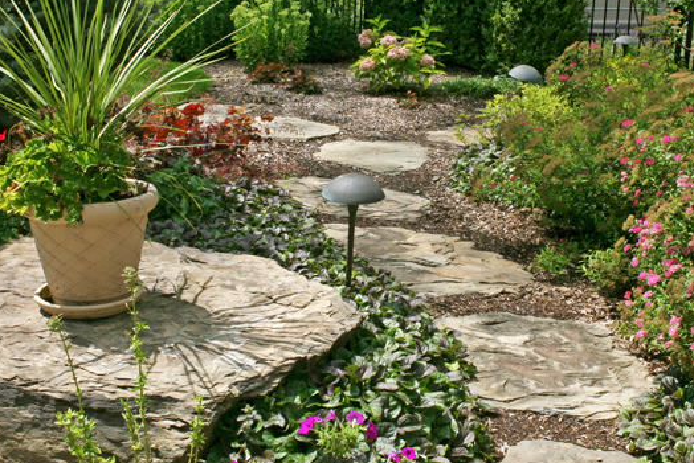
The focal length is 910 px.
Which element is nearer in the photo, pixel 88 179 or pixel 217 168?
pixel 88 179

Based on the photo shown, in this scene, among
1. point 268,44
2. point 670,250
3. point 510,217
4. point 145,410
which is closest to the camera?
point 145,410

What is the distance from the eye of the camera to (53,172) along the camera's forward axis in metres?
3.15

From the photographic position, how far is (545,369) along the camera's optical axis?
3768mm

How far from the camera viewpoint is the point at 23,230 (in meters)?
4.43

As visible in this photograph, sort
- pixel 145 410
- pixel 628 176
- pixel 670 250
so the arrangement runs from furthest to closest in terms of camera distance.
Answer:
pixel 628 176, pixel 670 250, pixel 145 410

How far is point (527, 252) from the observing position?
5.17 meters

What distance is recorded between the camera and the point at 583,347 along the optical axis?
3.99m

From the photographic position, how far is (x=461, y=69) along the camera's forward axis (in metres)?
10.5

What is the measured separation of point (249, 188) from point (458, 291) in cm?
149

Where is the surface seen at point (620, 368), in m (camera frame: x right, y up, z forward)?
(1.15, -0.58, 3.80)

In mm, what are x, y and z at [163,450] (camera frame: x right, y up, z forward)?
(-565, -675, 2850)

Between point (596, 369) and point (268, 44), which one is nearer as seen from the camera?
point (596, 369)

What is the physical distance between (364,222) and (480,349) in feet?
5.80

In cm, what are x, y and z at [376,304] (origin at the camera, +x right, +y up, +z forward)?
(13, -31, 388)

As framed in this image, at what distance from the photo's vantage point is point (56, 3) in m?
4.63

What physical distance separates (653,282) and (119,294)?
2037mm

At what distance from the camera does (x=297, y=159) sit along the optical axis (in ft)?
21.7

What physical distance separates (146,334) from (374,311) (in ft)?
3.17

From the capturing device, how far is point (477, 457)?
10.3 ft

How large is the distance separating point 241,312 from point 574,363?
1.43 meters

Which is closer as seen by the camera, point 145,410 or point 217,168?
point 145,410

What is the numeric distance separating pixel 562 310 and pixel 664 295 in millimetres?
988
